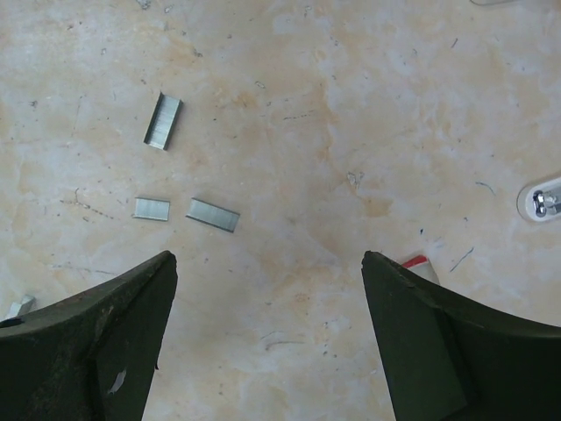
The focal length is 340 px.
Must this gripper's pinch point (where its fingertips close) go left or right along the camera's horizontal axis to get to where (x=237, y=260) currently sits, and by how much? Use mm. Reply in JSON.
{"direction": "left", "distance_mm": 25}

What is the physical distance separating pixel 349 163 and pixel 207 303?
132 mm

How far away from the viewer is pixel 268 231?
0.227 metres

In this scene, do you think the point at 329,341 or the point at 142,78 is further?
the point at 329,341

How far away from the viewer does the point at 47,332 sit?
0.217 feet

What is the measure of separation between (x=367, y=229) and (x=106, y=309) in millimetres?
183

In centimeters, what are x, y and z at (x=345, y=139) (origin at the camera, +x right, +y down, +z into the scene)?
(4.4, -4.9, 23.0)

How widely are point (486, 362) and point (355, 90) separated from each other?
0.649 ft

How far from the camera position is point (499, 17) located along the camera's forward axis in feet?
0.784

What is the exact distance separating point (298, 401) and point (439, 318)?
19.0 cm

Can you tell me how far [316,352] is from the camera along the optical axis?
0.238 meters

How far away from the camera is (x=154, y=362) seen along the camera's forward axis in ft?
0.396

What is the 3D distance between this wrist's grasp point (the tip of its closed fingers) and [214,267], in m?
0.086

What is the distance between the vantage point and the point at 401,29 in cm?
23.0

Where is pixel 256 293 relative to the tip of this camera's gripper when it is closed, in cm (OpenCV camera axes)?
(-1.2, 3.3, 8.0)

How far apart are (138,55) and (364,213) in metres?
0.176

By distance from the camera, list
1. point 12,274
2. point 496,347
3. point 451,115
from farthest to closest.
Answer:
point 451,115 > point 12,274 > point 496,347

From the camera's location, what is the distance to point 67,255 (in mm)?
211

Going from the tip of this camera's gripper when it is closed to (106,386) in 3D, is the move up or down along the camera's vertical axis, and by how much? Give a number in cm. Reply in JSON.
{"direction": "down", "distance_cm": 2.4}

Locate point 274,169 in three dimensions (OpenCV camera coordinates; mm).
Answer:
(-4, -28, 225)

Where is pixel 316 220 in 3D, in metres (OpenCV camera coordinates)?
(0.024, 0.005, 0.231)

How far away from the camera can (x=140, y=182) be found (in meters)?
0.214

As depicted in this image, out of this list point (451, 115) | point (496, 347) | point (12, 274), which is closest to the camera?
point (496, 347)

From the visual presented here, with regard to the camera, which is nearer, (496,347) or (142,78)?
(496,347)

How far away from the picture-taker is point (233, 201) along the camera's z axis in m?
0.223

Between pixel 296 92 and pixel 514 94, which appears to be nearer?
pixel 296 92

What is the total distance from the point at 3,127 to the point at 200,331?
0.171 meters
